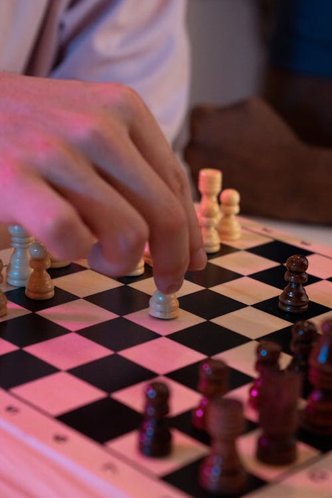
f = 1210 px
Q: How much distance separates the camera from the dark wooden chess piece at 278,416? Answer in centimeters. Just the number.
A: 52.9
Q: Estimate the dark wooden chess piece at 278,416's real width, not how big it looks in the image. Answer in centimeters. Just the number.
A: 1.7
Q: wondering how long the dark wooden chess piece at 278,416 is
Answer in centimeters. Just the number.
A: 4.1
